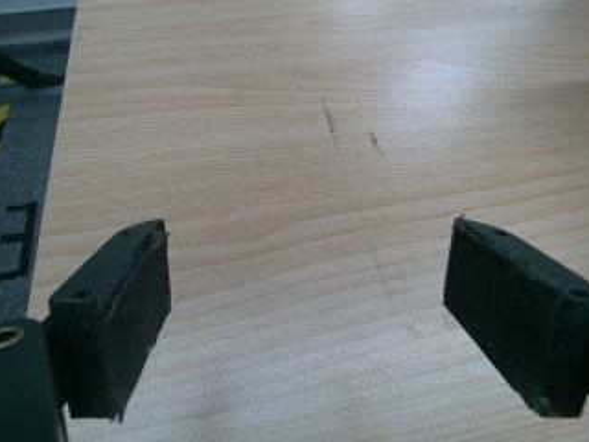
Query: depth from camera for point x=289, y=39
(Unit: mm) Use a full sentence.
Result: Relative to the camera, point x=289, y=39 sits at a depth of 275 millimetres.
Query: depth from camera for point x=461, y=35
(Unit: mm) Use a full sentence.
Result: Relative to the camera, point x=461, y=35 sits at a depth of 287 millimetres.
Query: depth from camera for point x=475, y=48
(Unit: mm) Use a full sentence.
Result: Relative to the camera, point x=475, y=48 sits at a depth of 279 millimetres.
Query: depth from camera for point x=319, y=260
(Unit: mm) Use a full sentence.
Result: Relative to the camera, point x=319, y=260 sits at a depth of 181 millimetres.
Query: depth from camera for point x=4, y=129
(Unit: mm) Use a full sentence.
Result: Relative to the camera, point x=4, y=129 sits at a depth of 1010 millimetres.
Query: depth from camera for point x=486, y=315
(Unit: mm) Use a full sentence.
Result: Relative to the camera, point x=486, y=315 sits at a depth of 91 millimetres.
